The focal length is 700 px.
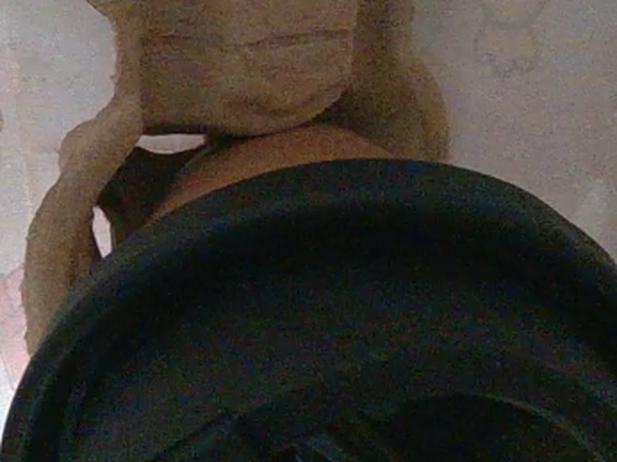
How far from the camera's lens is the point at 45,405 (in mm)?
88

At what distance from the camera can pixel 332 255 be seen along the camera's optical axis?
0.278ft

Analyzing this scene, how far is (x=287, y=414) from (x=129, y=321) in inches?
1.09

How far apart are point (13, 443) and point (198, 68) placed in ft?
0.21

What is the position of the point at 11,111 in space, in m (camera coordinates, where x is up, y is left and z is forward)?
(0.032, 0.080, 0.180)

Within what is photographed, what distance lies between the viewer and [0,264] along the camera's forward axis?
0.20m

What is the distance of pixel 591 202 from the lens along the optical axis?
0.20 meters

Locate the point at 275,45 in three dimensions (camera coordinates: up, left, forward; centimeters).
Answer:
(3.1, 0.6, 11.4)

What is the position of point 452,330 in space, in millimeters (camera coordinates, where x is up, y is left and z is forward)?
(-10, -15, 74)

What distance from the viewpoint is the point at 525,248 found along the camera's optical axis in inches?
3.38

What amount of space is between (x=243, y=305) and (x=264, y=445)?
1.8 cm

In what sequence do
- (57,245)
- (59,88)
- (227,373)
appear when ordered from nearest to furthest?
(227,373)
(57,245)
(59,88)

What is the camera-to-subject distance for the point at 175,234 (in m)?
0.08

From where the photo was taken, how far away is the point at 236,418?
6.9cm

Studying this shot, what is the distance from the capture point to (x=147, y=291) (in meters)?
0.09

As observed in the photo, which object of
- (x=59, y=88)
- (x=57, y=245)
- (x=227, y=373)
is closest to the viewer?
(x=227, y=373)

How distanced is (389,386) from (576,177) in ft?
0.46

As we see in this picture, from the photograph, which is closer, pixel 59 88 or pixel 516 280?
pixel 516 280

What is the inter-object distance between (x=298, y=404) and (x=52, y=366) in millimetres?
35

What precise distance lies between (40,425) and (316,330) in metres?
0.04

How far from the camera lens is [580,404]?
0.07 m

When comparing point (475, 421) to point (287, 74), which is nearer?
point (475, 421)
